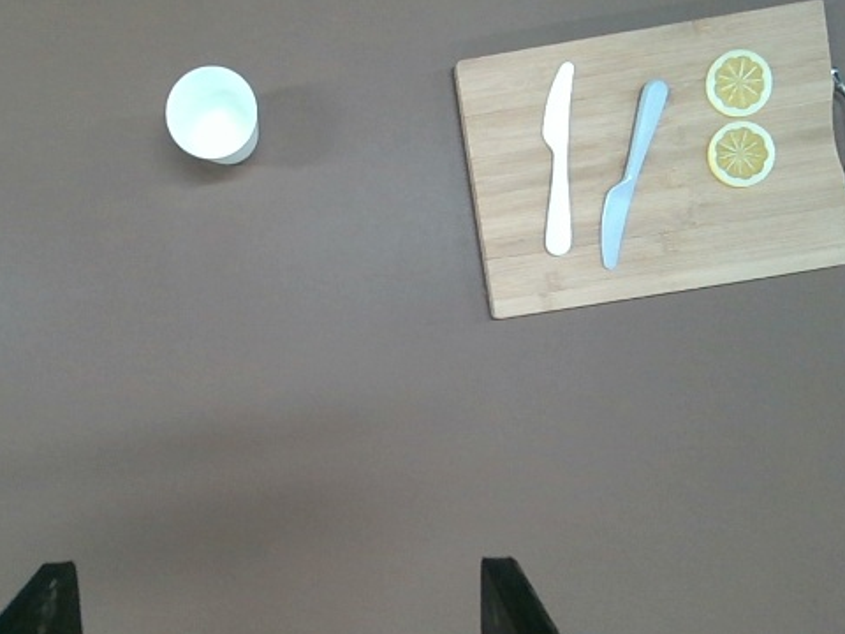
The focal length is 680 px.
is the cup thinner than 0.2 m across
Yep
